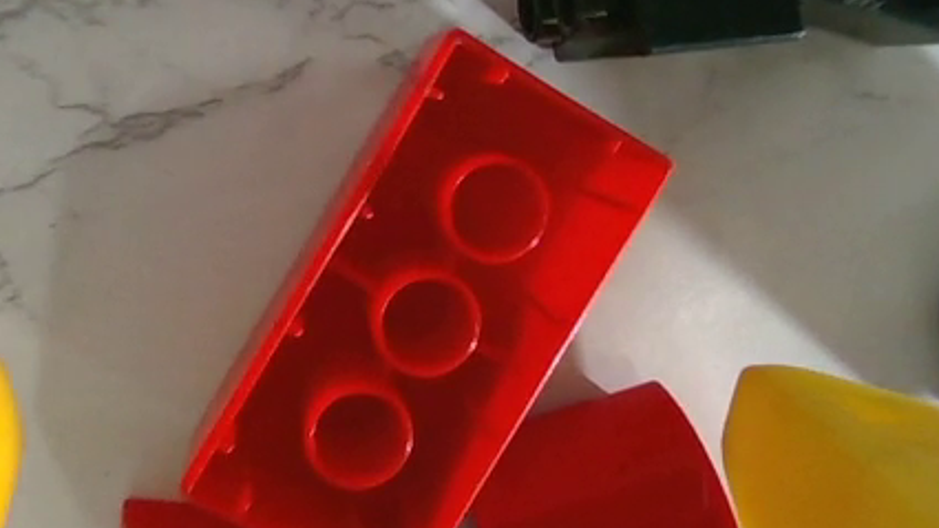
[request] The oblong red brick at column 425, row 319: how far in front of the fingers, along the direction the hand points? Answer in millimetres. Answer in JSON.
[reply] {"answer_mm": 13}
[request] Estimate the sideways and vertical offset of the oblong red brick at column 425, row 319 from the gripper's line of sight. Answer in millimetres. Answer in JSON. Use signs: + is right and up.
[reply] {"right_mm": 6, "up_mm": 1}
